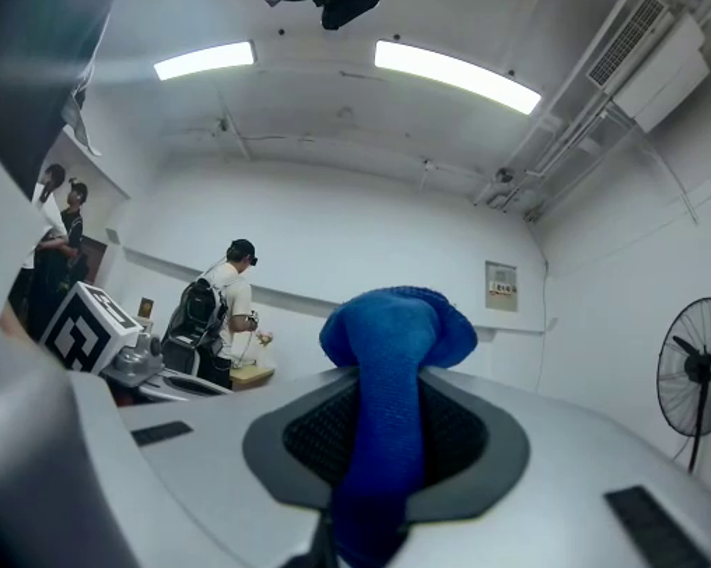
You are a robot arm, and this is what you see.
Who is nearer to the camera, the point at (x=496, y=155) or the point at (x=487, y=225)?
point at (x=496, y=155)
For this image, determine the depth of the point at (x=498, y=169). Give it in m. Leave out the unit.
1.63
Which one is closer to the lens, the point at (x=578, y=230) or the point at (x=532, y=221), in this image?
point at (x=578, y=230)
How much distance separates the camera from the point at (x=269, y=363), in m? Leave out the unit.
2.03
